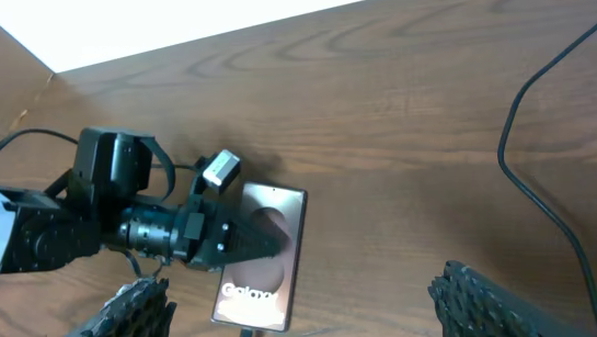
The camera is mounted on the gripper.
### Please identify which of point column 537, row 77 and point column 75, row 51 is nearest the camera.
point column 537, row 77

### Point column 75, row 51 and point column 587, row 226: distance? Report lengths in millimeters. Just the number.
1034

### What margin of depth does point column 490, row 100 have over point column 587, row 226? Report lengths in millimeters. Just the number.
108

### If I'm looking through this camera, how far away is point column 363, row 88? Report lengths in millimeters. Just the number.
511

### Quick sanity check: point column 587, row 273 more than 200 millimetres out from the camera?
yes

### Camera distance of point column 22, row 98? Report lengths in millimeters. Just the number.
900

